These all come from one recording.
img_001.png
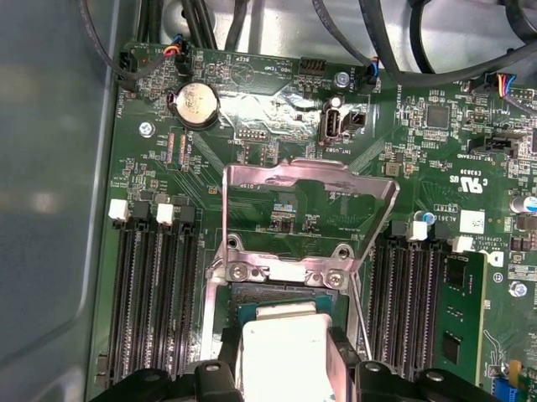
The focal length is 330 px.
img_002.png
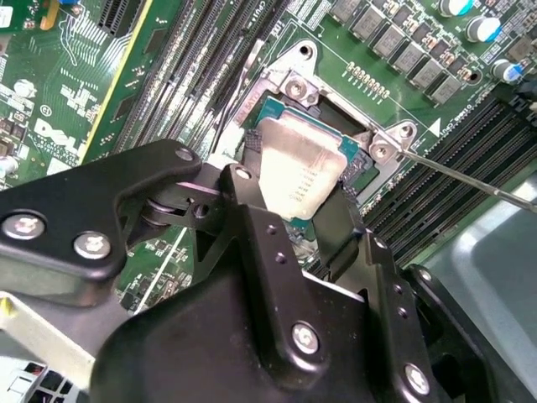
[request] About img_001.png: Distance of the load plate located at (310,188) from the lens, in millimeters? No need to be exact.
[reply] 166 millimeters, roughly.
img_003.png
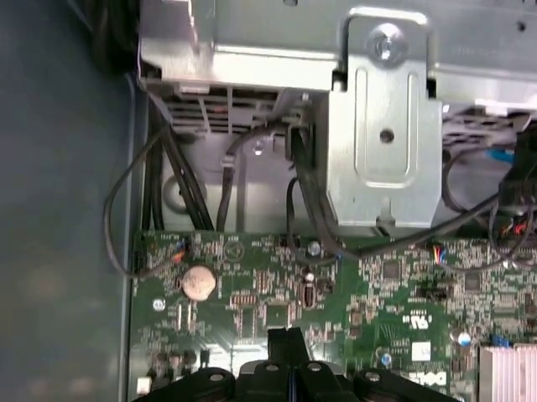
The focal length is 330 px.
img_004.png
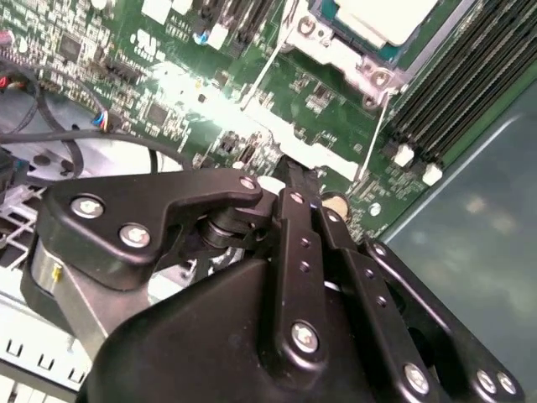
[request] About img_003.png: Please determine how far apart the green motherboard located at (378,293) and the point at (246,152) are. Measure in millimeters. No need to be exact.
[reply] Looks like 125 millimeters.
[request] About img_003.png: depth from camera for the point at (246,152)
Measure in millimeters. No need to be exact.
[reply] It's roughly 221 millimeters from the lens.
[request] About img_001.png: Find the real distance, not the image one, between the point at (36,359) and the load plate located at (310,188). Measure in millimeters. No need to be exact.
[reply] About 133 millimeters, straight-line.
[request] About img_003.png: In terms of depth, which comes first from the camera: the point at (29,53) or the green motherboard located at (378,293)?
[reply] I'd say the point at (29,53).
